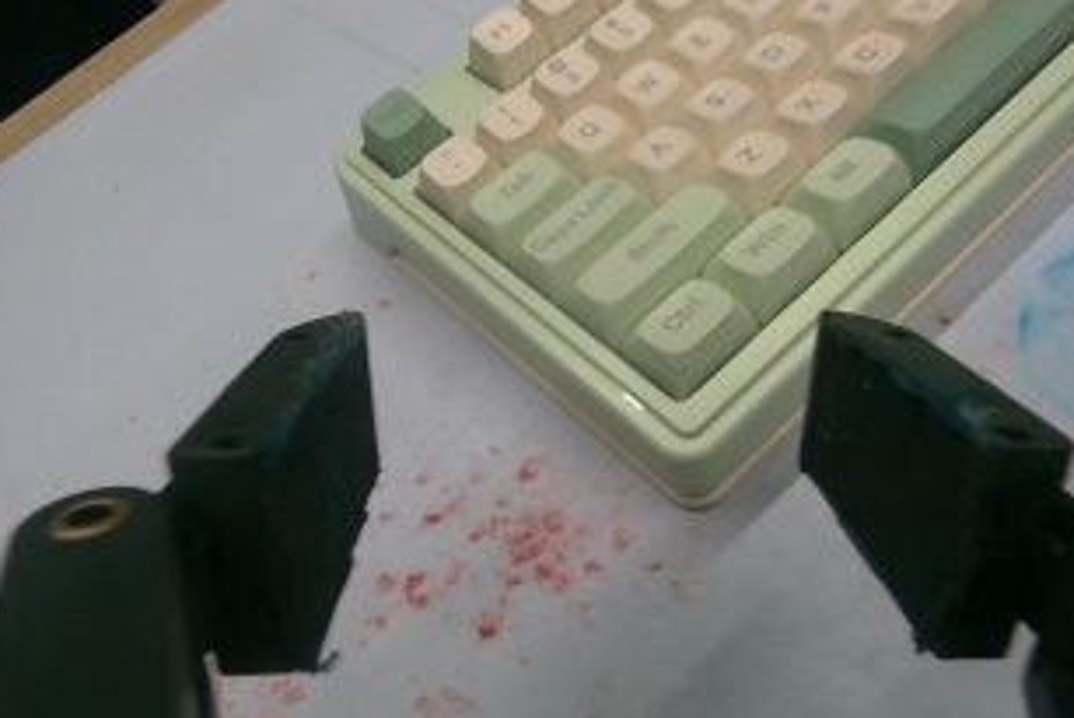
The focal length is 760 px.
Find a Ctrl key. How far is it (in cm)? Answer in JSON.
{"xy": [697, 323], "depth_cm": 14.6}
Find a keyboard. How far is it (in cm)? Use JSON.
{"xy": [683, 169], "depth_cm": 17.0}
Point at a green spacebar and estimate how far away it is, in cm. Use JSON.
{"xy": [946, 99], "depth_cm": 15.8}
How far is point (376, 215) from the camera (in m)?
0.20
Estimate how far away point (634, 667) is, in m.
0.14
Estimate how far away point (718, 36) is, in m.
0.19
